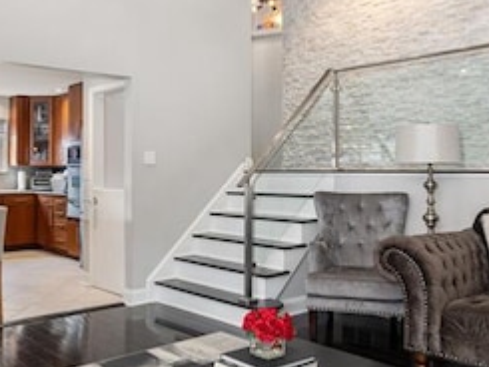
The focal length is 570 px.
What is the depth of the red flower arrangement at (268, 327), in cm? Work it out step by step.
Edge pixels: (242, 325), (294, 325)
Physical size ~ 20.2 cm
Apparent size = 294 - 242 = 52 px
Depth = focal length * physical size / apparent size = 570 * 20.2 / 52 = 221.4 cm
